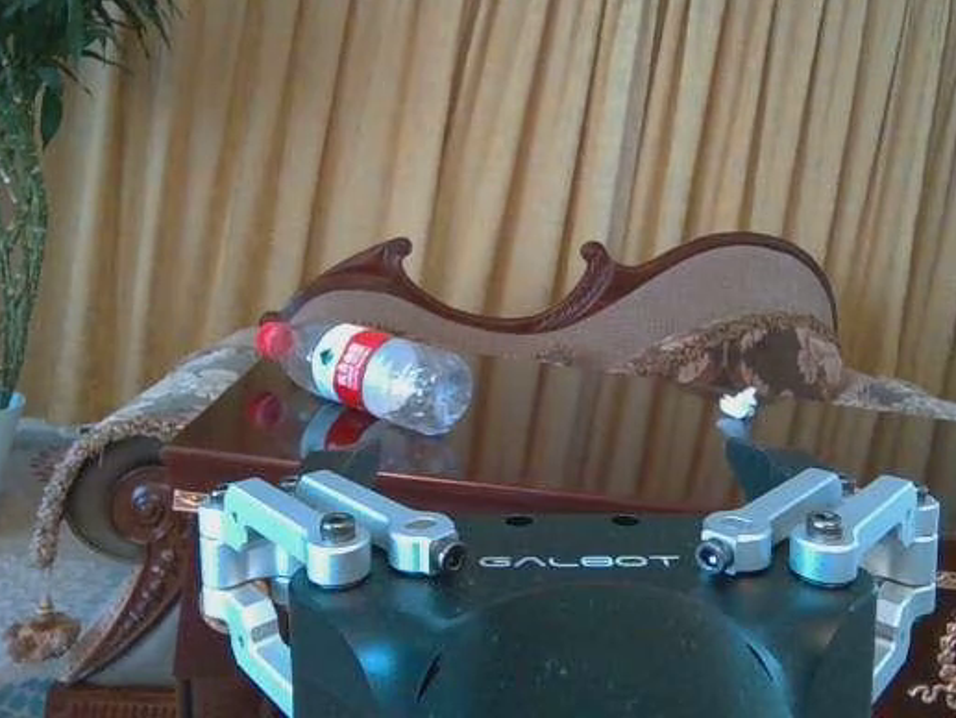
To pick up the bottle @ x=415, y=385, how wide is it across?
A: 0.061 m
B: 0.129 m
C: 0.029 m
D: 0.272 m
A
